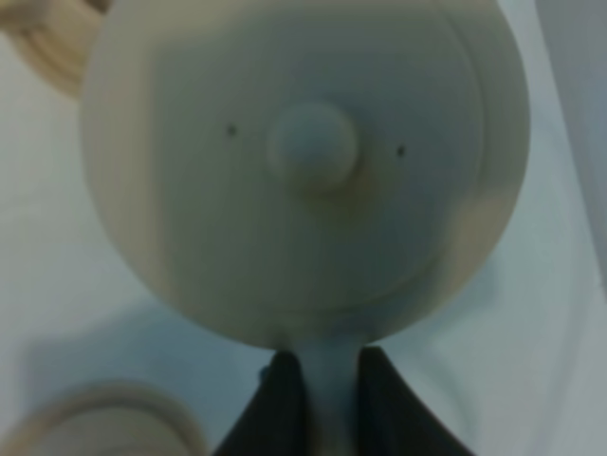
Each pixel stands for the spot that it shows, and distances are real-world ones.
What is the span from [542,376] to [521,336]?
0.029 metres

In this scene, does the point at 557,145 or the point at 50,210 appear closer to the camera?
the point at 50,210

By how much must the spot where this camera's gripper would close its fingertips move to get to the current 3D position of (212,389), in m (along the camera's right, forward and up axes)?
(-0.045, 0.145, -0.043)

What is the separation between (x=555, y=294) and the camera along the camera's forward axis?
329 millimetres

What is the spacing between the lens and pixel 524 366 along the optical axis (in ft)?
1.042

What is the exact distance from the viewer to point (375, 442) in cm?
9.2

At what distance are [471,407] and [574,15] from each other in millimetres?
222

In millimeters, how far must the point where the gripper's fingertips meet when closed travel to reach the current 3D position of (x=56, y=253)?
158

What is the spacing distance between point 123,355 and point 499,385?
7.57 inches

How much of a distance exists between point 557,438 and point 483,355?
79 mm

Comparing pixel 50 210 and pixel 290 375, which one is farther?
pixel 50 210

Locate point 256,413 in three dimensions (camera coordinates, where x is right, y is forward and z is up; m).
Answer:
(-0.008, 0.091, -0.029)

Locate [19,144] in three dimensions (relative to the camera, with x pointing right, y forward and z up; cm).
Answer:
(-11.3, 23.1, 3.3)

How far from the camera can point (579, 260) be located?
0.338 meters

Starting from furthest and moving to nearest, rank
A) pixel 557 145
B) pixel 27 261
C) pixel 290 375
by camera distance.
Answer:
pixel 557 145 > pixel 27 261 > pixel 290 375

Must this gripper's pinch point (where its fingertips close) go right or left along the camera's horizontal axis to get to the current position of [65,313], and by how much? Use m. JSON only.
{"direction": "left", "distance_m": 0.101}

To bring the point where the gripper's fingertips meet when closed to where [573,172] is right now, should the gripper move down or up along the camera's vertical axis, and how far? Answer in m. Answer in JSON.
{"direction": "up", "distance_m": 0.062}

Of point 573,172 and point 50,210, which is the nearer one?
point 50,210

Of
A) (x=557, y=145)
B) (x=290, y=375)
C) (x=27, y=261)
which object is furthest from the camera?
(x=557, y=145)

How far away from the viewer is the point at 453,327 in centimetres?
29.3

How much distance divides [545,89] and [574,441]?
0.663 ft

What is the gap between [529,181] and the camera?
31.7 cm

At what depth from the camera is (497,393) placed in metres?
0.308

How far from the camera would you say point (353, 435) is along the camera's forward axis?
10.9 centimetres

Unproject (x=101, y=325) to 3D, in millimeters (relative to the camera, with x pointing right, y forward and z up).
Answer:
(-86, 247, -41)

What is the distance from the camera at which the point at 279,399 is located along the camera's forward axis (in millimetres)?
94

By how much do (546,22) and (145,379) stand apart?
10.88 inches
